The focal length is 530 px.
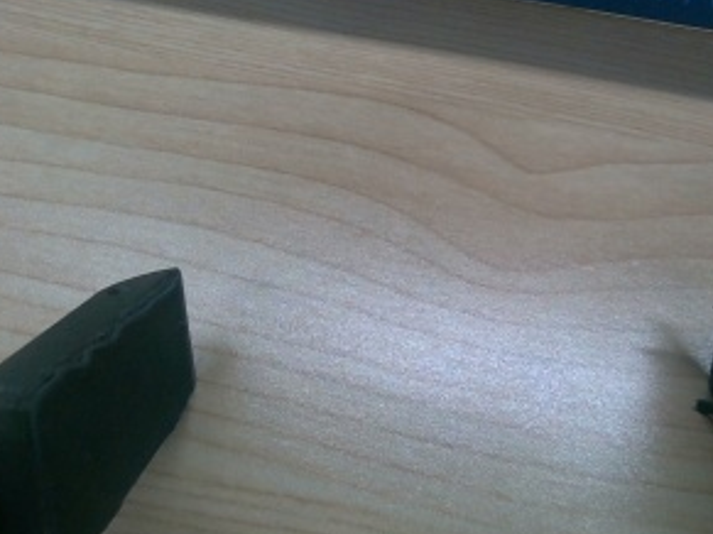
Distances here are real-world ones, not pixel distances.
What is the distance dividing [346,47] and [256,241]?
0.057 m

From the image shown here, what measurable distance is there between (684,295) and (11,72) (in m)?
0.161

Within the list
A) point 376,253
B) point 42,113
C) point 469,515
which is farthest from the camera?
point 42,113

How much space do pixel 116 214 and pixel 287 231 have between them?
0.037 meters

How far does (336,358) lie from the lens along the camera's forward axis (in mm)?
98

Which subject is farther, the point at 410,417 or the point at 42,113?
the point at 42,113

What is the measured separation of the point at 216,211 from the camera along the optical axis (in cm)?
11.3

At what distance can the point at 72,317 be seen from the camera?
7.3cm

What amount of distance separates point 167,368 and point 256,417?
0.81 inches

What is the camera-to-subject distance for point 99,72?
134 millimetres

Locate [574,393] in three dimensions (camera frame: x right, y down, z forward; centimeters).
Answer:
(3.8, 2.2, 9.1)

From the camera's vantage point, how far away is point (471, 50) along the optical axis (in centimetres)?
12.8

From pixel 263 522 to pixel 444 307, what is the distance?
0.047 m

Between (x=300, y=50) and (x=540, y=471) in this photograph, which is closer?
(x=540, y=471)

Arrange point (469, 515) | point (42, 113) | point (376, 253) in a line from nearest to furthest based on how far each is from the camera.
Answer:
1. point (469, 515)
2. point (376, 253)
3. point (42, 113)

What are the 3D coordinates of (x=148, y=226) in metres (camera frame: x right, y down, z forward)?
(-0.043, -0.008, 0.114)

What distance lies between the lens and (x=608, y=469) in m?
0.085

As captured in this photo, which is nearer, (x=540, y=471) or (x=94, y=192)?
(x=540, y=471)

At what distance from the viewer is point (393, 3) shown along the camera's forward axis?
0.450 ft

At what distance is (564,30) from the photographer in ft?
0.420

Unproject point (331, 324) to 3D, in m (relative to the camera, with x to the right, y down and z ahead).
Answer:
(-0.004, 0.011, 0.100)

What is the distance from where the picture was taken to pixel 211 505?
8.9 centimetres

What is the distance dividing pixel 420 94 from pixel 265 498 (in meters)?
0.090
